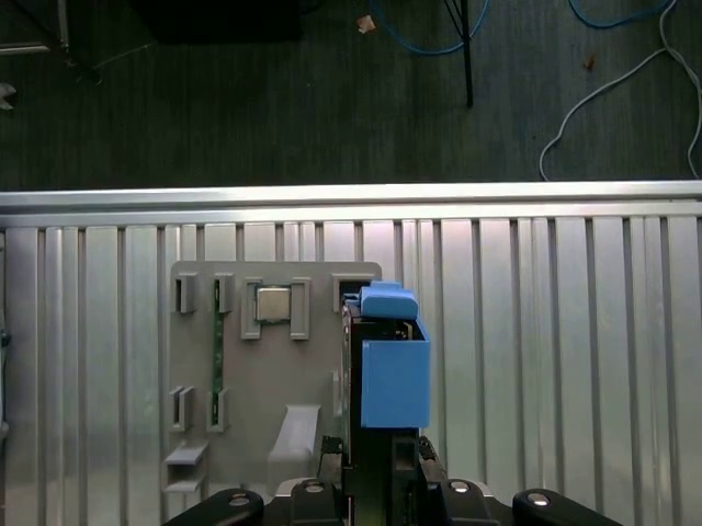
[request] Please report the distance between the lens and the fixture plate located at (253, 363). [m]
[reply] 0.422 meters
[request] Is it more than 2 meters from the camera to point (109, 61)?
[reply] no
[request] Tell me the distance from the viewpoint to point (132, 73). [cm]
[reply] 122.3 centimeters
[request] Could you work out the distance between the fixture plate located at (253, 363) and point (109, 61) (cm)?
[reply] 121.0 centimeters
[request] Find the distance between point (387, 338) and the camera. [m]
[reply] 0.126 meters
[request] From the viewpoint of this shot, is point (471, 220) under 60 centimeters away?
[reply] yes
